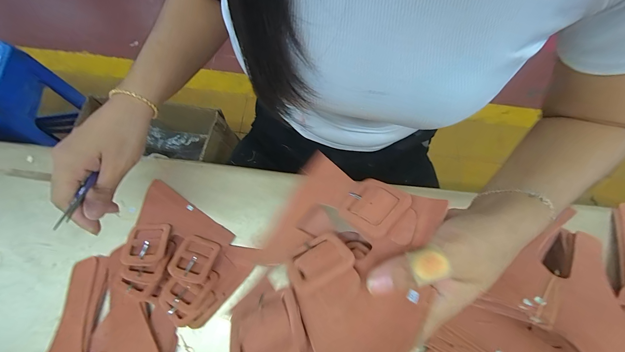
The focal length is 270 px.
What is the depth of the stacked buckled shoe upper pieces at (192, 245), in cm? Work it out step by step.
Edge pixels: (144, 198), (250, 272)
Real span ≈ 16.2 cm
Span in the image = √((250 − 144)² + (272 − 198)²) = 129 px
Depth = focal length × real span / span in the image = 270 × 16.2 / 129 = 33.9 cm
